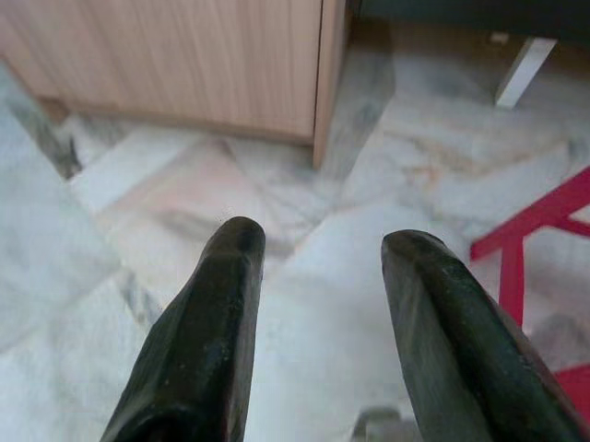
Estimate depth: the spot at pixel (x=355, y=224). (in inches) Round it.
=> about 27 inches
Say the depth of the spot at pixel (x=548, y=196). (in inches) Round it.
=> about 19 inches
How far off is the spot at pixel (x=53, y=341) from whoever took this picture, in inches? Round it.
=> about 23 inches
The spot at pixel (x=189, y=195) is how far from the camera, in inches? Round it.
=> about 28 inches
From the camera, how far is the spot at pixel (x=142, y=124), in inches? Round it.
=> about 32 inches
